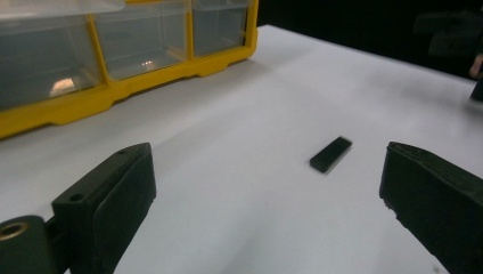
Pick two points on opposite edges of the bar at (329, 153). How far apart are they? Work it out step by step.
True size ≈ 2.0 cm
Opposite edges: (324, 148), (338, 161)
Size in the image = √((338 − 324)² + (161 − 148)²) = 19 px
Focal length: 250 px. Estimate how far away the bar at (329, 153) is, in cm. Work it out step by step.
Distance = focal length × true size / size in the image = 250 × 2.0 / 19 = 26.3 cm
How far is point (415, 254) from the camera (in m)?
0.18
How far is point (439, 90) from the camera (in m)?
0.44
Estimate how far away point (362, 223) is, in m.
0.20
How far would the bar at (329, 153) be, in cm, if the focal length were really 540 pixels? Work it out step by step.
Distance = focal length × true size / size in the image = 540 × 2.0 / 19 = 56.8 cm
